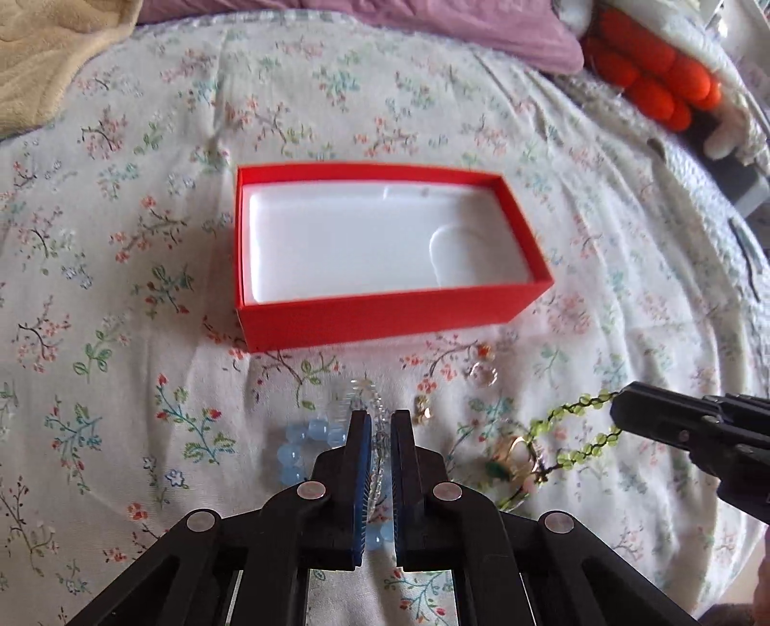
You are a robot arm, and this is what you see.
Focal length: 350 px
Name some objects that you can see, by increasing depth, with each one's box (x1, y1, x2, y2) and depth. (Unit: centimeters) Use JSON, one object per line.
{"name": "red box", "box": [234, 162, 553, 352], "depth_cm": 17.2}
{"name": "gold earring", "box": [413, 395, 433, 425], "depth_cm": 19.8}

